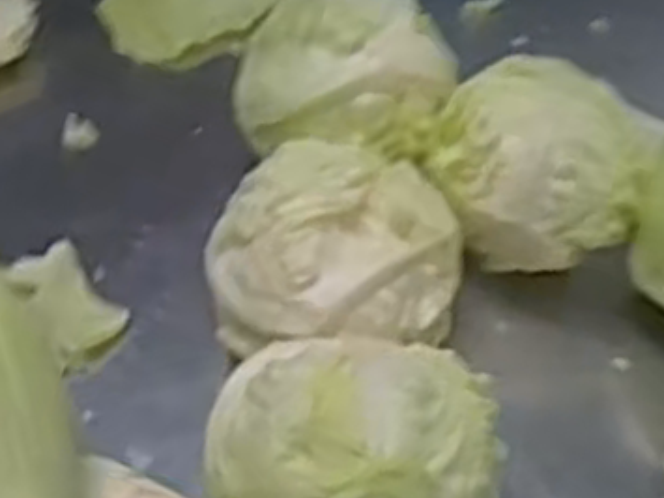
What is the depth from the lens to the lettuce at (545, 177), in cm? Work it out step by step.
Edge pixels: (429, 144), (659, 142)
Real span parallel to the image plane ≈ 11.6 cm
Apparent span = √((659 - 429)² + (144 - 142)²) = 230 px
Focal length ≈ 1400 px
Depth = focal length × real span / apparent span = 1400 × 11.6 / 230 = 70.6 cm
